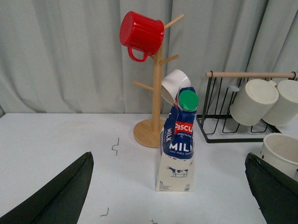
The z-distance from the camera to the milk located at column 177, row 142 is 0.308 metres.
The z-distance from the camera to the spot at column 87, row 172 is 0.092 metres.
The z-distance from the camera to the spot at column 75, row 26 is 0.458 metres.
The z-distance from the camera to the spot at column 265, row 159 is 0.375 metres.
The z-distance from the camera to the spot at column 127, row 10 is 0.448 metres.
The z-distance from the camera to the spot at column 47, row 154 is 0.467 metres.
